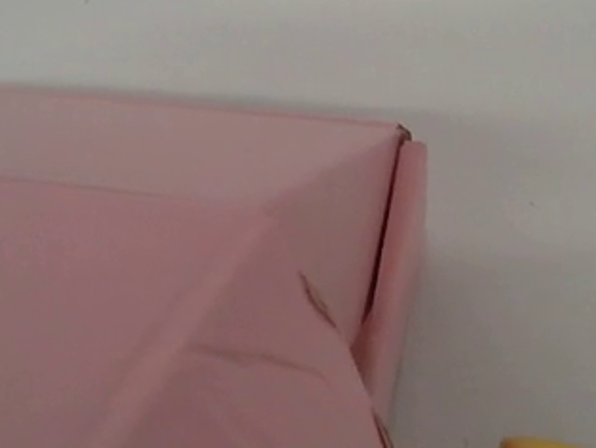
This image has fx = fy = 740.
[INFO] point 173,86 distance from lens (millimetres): 234
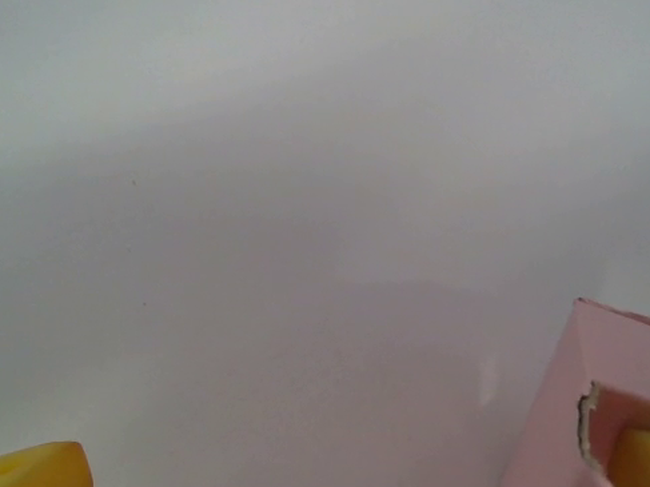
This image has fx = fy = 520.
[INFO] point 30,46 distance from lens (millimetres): 232
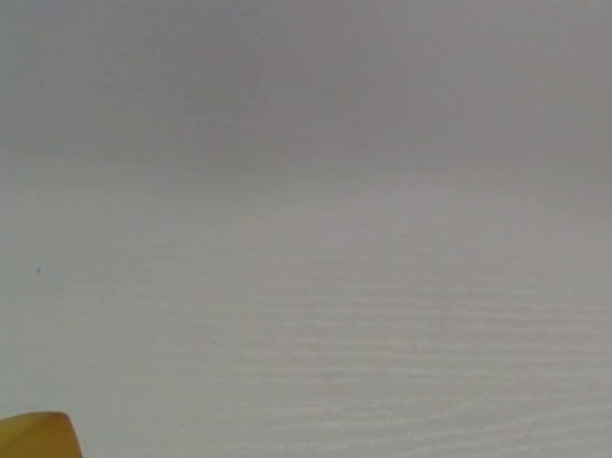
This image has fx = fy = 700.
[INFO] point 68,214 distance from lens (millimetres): 230
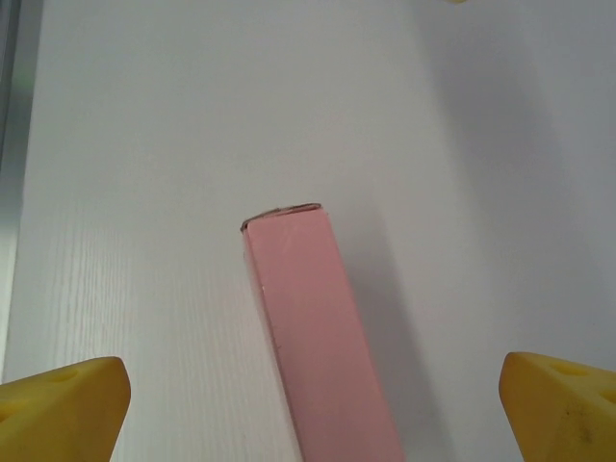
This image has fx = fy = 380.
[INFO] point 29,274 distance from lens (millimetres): 254
